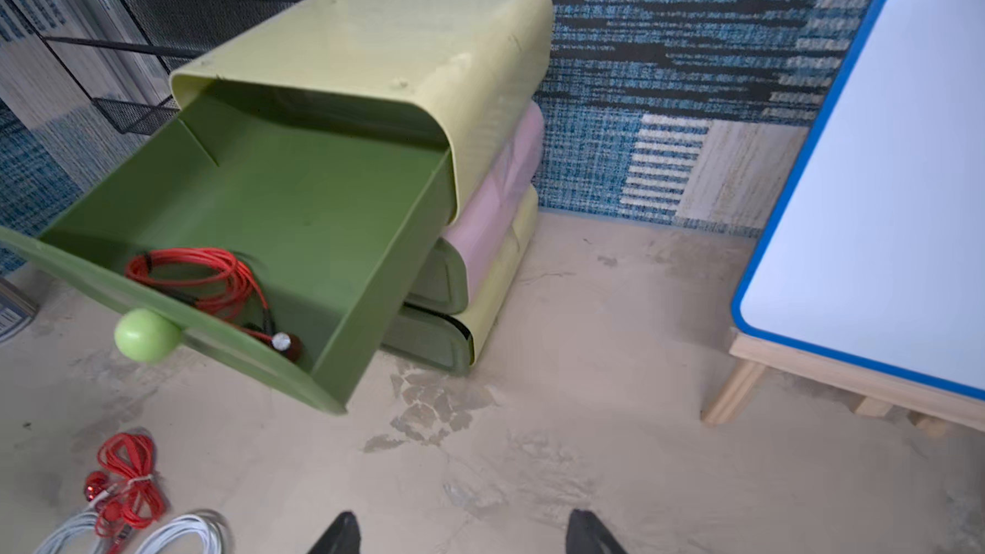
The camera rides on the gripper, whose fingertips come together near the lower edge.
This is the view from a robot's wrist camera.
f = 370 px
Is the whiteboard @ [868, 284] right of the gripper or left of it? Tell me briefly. Easy: right.
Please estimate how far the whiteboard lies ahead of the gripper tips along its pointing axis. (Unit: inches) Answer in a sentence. The whiteboard is 5.7 inches ahead.
